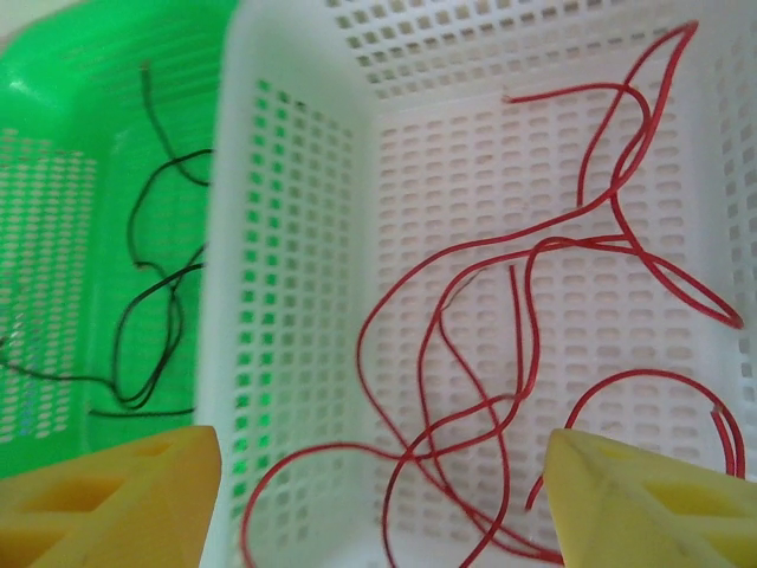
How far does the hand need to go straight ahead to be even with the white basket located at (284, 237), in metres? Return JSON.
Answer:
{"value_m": 0.171}
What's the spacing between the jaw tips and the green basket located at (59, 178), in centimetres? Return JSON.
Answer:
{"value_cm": 41.9}
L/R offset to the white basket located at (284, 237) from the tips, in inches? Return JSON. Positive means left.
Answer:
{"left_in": 2.1}
